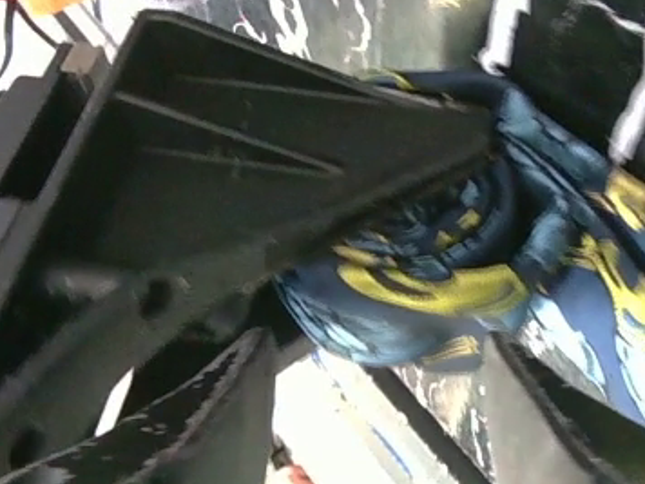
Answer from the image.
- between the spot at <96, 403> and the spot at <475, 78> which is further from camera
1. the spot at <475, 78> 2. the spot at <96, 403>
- 1. the spot at <475, 78>
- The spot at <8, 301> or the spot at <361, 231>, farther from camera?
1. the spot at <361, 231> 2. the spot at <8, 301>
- 1. the spot at <361, 231>
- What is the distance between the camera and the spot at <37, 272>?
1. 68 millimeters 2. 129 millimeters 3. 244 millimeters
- 2. 129 millimeters
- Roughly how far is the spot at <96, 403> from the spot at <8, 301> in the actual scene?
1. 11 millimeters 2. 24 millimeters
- 2. 24 millimeters
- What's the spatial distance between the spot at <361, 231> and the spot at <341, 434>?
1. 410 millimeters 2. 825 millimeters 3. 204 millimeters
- 1. 410 millimeters
